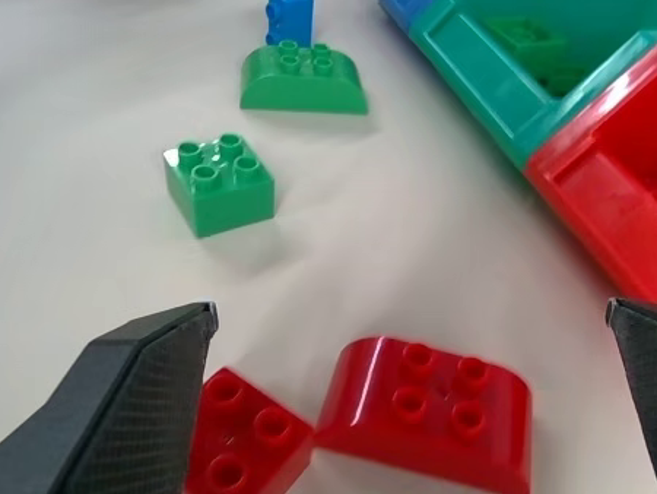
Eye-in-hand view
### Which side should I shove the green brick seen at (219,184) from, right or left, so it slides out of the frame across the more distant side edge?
left

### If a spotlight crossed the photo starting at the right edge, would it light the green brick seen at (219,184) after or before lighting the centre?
after

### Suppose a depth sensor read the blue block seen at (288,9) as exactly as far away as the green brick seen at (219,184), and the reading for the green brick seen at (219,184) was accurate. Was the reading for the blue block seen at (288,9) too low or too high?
too low

